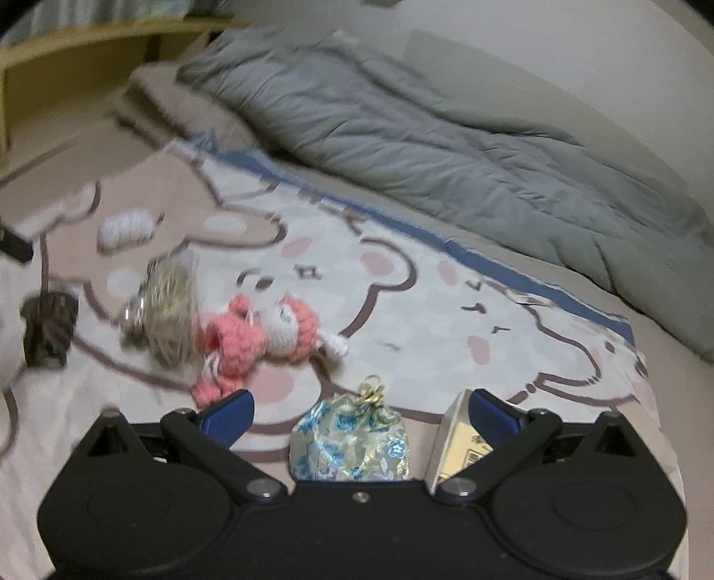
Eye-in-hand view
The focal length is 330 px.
Operator: Who's farther from the camera here, the floral brocade drawstring pouch at [350, 439] or the surface at [354, 237]?
Robot: the surface at [354, 237]
Operator: Please give distance of the cartoon-bear printed blanket at [400, 304] from the floral brocade drawstring pouch at [350, 439]. Use millimeters.
Robot: 197 mm
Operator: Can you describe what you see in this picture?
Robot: A blanket printed with cartoon animals is spread on a bed, with a pink and white crocheted doll, a shiny floral drawstring pouch and a few other small items on it, and a rumpled grey cover behind.
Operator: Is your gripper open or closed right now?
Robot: My gripper is open.
